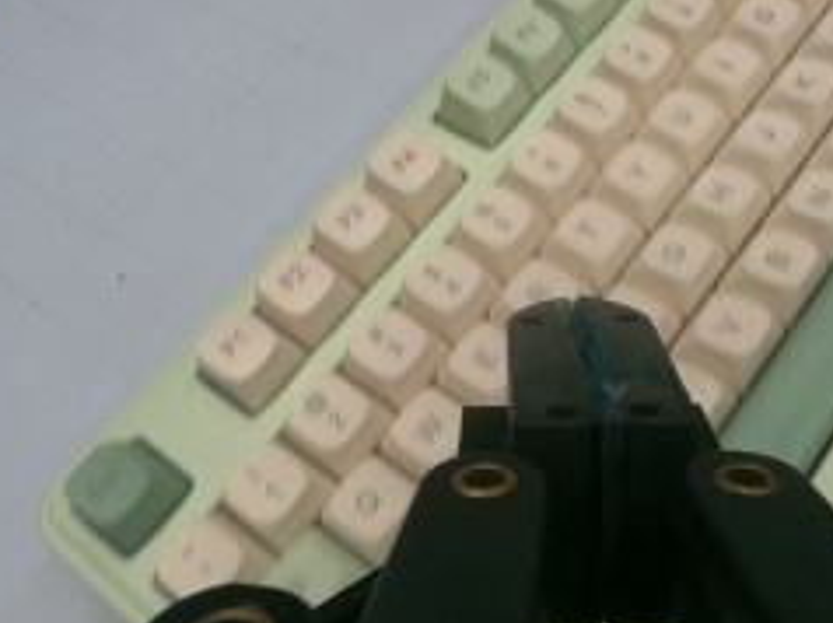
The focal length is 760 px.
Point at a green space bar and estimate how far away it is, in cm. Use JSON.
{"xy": [813, 379], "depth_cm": 14.9}
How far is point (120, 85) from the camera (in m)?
0.266
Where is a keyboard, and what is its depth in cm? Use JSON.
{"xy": [757, 162], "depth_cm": 17.1}
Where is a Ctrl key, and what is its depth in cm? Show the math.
Position in the image: (127, 488)
Endpoints: (91, 455), (160, 524)
Apparent size = √((160 − 91)² + (524 − 455)²) = 98 px
Physical size ≈ 2.0 cm
Distance = focal length × physical size ÷ apparent size = 760 × 2.0 ÷ 98 = 15.5 cm
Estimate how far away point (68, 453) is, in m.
0.204
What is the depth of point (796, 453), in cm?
14.4
